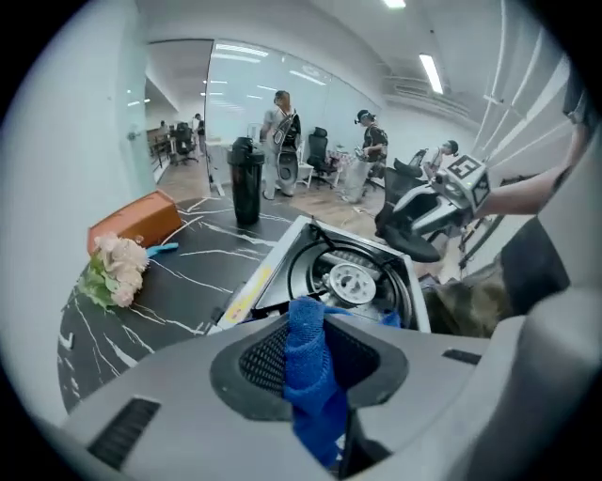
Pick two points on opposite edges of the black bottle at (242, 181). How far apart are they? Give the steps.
True size ≈ 7.0 cm
Opposite edges: (231, 181), (261, 181)
Size in the image = 261 − 231 = 30 px
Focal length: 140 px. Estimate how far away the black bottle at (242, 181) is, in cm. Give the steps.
Depth = focal length × true size / size in the image = 140 × 7.0 / 30 = 32.7 cm
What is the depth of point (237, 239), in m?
0.330
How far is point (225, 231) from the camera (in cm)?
34.3
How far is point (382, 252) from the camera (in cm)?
25.7
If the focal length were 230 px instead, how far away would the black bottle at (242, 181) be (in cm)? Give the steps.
Depth = focal length × true size / size in the image = 230 × 7.0 / 30 = 53.7 cm
